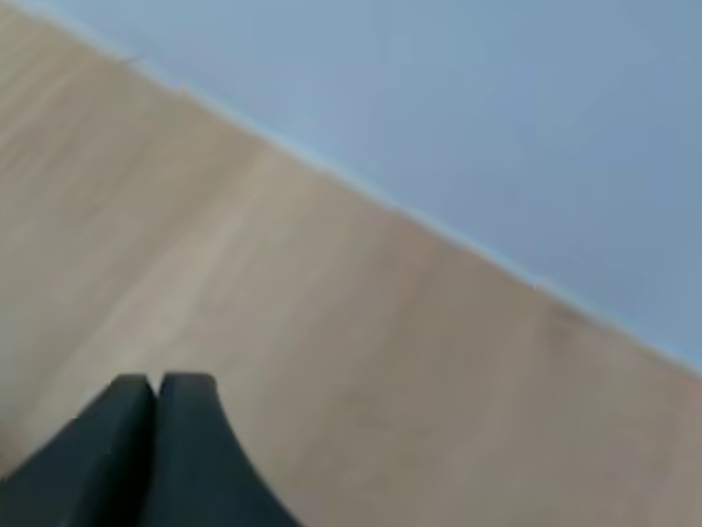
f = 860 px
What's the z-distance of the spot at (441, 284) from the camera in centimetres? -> I'd estimate 33.1 centimeters.
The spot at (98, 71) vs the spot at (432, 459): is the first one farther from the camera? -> yep
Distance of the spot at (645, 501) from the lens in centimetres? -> 29.6 centimeters from the camera.
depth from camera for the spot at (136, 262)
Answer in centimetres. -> I'd say 32.4 centimeters.
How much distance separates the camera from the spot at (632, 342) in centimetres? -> Its depth is about 32.4 centimeters.
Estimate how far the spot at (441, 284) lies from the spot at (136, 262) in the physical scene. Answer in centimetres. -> Approximately 11.6 centimeters.
